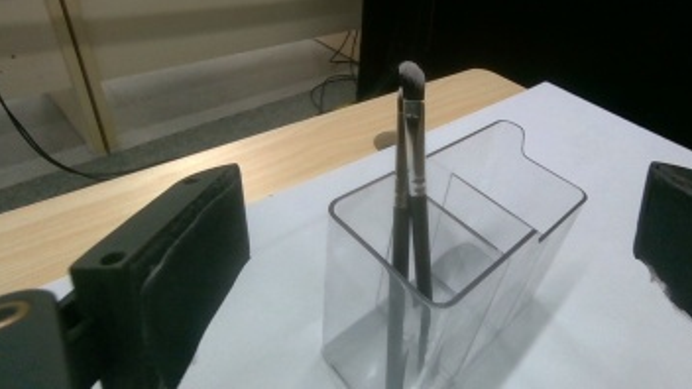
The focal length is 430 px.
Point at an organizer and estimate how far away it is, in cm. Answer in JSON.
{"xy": [403, 338], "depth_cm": 15.5}
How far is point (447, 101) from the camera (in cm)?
51.7
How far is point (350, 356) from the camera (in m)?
0.19
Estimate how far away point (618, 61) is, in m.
0.92
